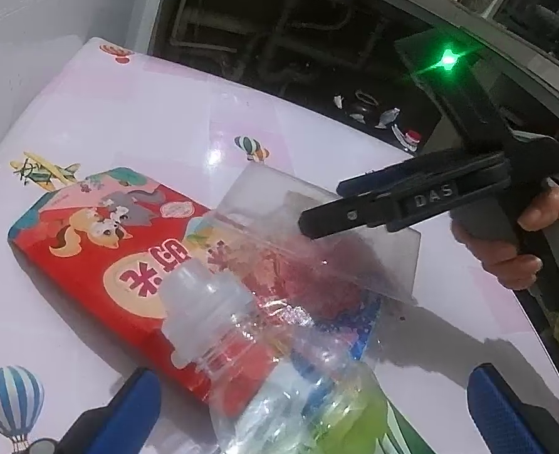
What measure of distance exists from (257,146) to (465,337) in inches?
12.12

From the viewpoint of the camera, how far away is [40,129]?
13.44 inches

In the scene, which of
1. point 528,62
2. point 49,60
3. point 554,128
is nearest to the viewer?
point 49,60

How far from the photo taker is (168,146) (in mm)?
387

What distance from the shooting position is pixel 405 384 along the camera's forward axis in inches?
10.41

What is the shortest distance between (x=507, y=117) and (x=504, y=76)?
0.135 metres

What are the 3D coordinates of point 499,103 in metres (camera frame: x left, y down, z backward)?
(-0.669, -0.405, -1.016)

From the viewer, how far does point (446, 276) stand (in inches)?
15.33

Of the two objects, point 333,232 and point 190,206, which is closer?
point 333,232

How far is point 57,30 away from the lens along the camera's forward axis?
0.413 m

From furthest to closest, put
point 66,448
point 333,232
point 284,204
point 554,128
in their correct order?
point 554,128
point 284,204
point 333,232
point 66,448

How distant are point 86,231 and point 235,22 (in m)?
1.514

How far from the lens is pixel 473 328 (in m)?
0.341

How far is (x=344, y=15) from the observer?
133.8cm

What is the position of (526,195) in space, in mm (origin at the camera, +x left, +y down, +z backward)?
(-154, -24, -207)

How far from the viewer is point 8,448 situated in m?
0.142

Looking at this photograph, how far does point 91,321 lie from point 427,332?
0.888 ft

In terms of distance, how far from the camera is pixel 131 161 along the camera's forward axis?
349 millimetres

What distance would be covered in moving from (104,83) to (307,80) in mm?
1220

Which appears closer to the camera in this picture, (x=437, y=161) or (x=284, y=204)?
(x=437, y=161)

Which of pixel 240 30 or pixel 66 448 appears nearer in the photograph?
pixel 66 448

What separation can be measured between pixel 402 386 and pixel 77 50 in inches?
25.42

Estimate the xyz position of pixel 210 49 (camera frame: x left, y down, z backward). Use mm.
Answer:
(308, -776, -1536)
